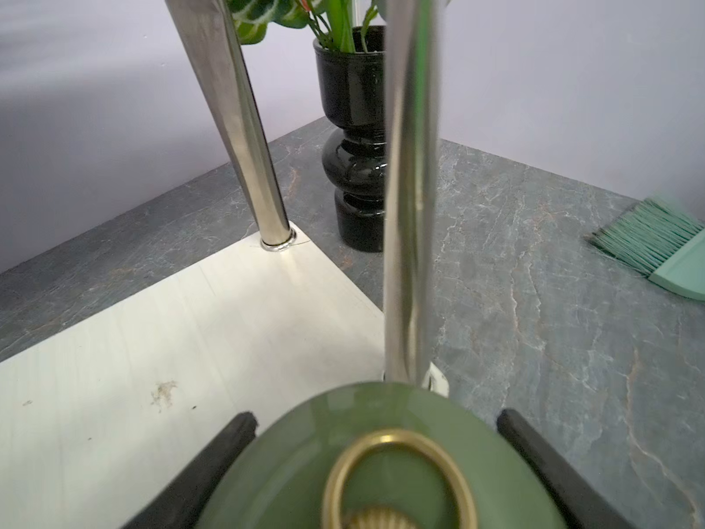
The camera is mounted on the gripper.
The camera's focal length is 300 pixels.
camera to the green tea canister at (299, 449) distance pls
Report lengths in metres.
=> Roughly 0.069m.
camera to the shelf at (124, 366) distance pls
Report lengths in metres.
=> Roughly 0.192m.
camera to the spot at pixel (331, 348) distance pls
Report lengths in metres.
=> Roughly 0.187m.
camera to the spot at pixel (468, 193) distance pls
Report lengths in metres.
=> Roughly 0.394m.
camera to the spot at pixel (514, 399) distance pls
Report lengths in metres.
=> Roughly 0.218m.
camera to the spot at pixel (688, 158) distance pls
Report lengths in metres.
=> Roughly 0.343m.
